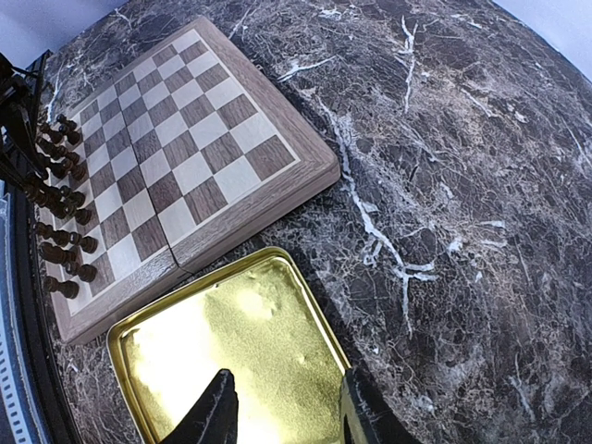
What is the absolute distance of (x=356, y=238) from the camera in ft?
0.782

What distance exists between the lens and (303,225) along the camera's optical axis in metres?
0.250

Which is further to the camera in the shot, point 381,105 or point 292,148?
point 381,105

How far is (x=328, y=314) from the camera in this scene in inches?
8.71

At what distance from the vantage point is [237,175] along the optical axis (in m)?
0.241

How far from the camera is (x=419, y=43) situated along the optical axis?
30.3 centimetres

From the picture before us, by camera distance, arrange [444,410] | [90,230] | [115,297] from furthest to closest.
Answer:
[90,230]
[115,297]
[444,410]

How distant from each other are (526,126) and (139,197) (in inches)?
14.80

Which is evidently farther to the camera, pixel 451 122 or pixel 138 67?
pixel 138 67

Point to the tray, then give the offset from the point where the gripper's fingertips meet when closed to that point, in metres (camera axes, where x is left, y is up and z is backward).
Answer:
(241, 334), offset (0.034, -0.031, -0.131)

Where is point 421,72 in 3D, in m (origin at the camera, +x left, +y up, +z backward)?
(-0.140, 0.157, -0.287)

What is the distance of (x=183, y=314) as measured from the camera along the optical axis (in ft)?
0.774

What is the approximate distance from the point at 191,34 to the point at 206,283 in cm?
29.3

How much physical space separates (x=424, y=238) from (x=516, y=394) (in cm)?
14.7

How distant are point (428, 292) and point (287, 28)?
0.341m

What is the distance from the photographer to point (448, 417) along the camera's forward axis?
177mm

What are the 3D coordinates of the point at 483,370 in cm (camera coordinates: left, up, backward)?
(-14.3, -10.8, -18.4)

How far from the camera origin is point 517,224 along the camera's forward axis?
216 millimetres

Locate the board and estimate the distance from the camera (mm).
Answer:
(186,121), 275 mm
